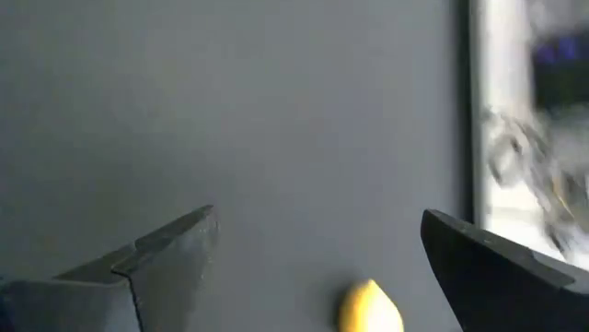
> Quick one: gripper-relative move to the lemon @ x=369, y=312, all three components?
5.5 cm right, 16.1 cm down and 11.0 cm forward to get there.
